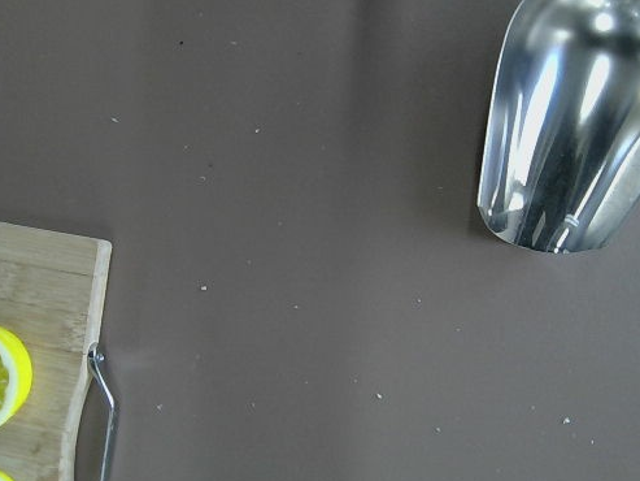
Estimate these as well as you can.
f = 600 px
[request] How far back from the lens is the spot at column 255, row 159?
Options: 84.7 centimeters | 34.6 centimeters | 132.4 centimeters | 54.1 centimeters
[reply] 34.6 centimeters
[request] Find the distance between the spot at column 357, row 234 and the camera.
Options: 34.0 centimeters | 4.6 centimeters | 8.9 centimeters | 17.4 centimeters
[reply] 34.0 centimeters
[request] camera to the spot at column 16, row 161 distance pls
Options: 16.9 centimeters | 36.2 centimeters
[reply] 36.2 centimeters
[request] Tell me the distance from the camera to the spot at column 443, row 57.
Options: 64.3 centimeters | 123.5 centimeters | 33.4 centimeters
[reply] 33.4 centimeters
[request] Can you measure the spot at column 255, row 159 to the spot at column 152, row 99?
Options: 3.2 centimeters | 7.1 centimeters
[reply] 7.1 centimeters
